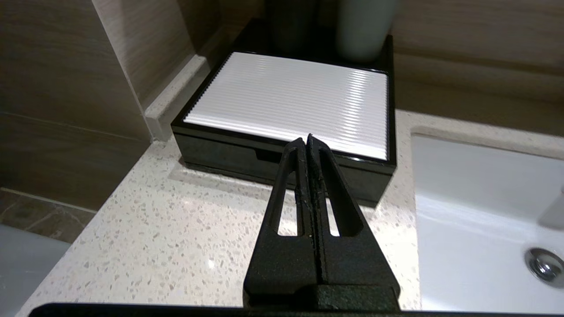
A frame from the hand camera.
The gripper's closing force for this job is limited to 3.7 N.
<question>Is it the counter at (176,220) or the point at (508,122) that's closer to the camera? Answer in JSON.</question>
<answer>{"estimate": "counter at (176,220)"}</answer>
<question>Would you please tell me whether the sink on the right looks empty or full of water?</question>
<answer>It looks empty.</answer>
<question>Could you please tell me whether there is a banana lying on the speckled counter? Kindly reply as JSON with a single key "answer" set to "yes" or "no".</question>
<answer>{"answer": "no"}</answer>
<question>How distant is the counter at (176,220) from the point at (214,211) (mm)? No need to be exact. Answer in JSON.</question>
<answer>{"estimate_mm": 37}</answer>
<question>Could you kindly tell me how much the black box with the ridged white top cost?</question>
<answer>Sorry, the photo can't show its price.</answer>
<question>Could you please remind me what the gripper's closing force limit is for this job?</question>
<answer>3.7 N</answer>
